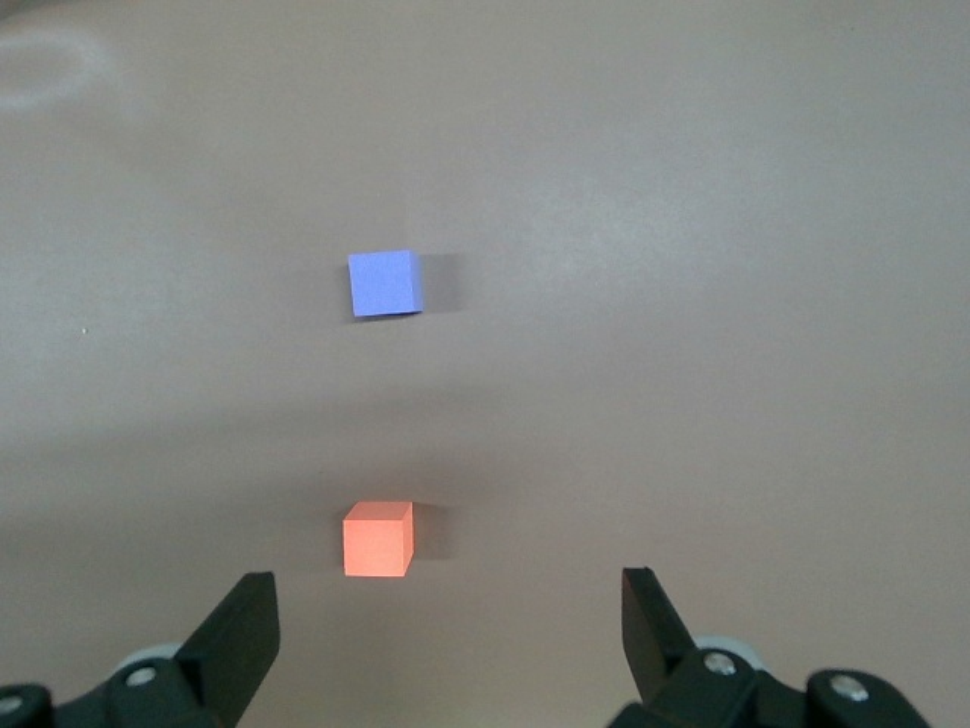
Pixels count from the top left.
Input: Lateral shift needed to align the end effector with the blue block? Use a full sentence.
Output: The side offset from the fingertips to the blue block works out to 8.4cm to the left.
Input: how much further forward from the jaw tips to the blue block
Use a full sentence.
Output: In the gripper's forward direction, the gap from the tips to the blue block measures 41.4cm.
